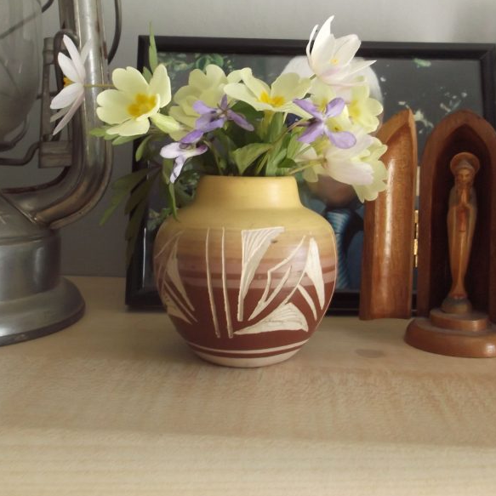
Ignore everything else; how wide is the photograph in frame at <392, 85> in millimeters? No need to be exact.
203
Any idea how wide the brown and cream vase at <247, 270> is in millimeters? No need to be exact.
75
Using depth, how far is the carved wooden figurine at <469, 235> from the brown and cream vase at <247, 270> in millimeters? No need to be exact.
110
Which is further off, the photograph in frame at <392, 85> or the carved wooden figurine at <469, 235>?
photograph in frame
